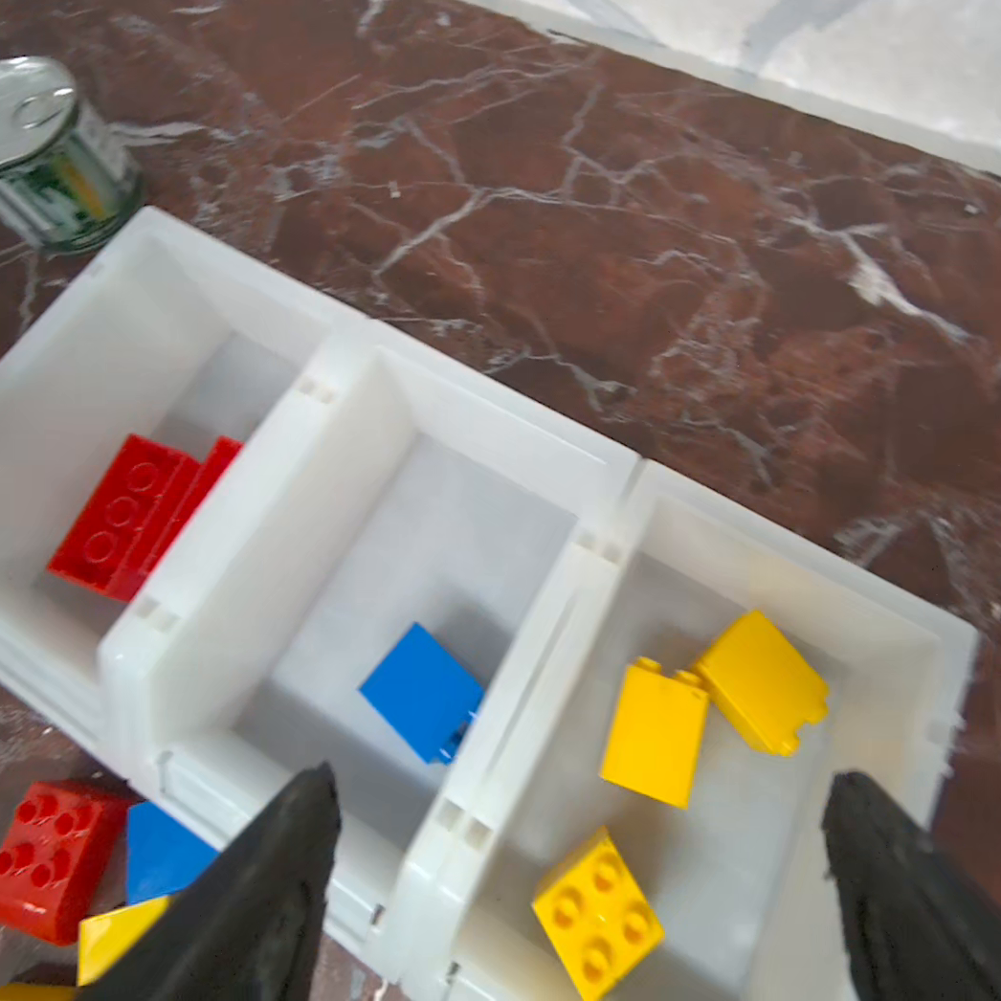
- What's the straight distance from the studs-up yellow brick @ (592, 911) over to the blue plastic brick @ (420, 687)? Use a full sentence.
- Measured in 3D, the distance from the studs-up yellow brick @ (592, 911) to the blue plastic brick @ (420, 687) is 93 mm.
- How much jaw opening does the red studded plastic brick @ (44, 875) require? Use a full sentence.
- For the red studded plastic brick @ (44, 875), the width is 38 mm.
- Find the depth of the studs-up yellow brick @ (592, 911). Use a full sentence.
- In this image, the depth of the studs-up yellow brick @ (592, 911) is roughly 213 mm.
